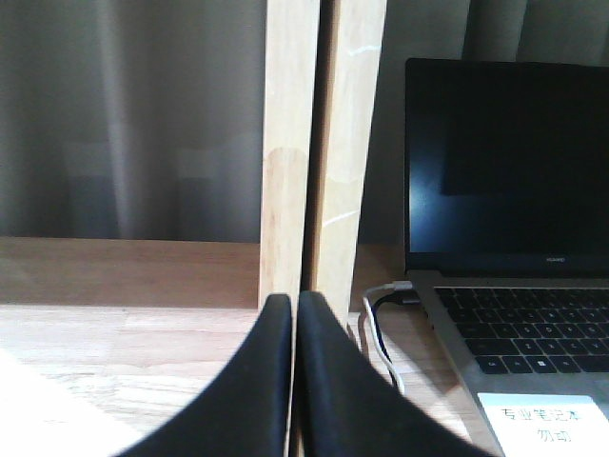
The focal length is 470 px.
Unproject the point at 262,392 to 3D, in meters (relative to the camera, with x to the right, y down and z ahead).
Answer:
(-0.005, 0.029, 0.074)

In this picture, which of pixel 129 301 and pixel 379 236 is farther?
pixel 379 236

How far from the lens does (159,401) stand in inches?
12.28

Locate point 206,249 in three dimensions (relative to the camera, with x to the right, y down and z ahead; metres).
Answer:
(-0.092, 0.046, 0.506)

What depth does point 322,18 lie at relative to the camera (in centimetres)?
17.3

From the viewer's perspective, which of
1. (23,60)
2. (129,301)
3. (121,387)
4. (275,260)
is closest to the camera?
(275,260)

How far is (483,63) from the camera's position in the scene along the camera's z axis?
0.438 metres

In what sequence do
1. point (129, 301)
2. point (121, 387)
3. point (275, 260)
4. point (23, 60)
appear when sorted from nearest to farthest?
1. point (275, 260)
2. point (121, 387)
3. point (129, 301)
4. point (23, 60)

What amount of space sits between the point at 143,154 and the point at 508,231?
1.317ft

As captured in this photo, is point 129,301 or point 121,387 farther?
point 129,301

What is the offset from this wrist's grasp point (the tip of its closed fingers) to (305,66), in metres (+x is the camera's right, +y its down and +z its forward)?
(0.005, -0.082, 0.054)

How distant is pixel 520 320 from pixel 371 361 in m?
0.148

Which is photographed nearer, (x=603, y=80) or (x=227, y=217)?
(x=603, y=80)

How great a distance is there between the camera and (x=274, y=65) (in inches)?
6.74

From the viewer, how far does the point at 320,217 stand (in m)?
0.193

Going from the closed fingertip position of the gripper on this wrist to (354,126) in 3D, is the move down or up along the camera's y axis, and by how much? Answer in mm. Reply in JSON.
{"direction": "up", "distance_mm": 61}

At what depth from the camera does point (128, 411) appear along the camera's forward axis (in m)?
0.303

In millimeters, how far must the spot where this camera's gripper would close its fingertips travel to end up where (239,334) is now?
270

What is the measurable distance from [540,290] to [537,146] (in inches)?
5.37

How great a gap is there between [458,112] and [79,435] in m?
0.396

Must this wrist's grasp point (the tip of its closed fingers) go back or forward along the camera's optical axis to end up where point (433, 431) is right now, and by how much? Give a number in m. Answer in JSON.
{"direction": "back", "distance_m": 0.057}

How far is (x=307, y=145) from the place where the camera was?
18.6cm

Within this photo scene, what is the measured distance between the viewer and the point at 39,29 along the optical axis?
19.28 inches

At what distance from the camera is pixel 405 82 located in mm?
443

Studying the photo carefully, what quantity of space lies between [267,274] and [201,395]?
0.113 meters

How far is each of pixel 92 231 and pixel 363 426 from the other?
568 millimetres

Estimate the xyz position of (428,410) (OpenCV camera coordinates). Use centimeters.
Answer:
(9.1, 13.5, 31.3)
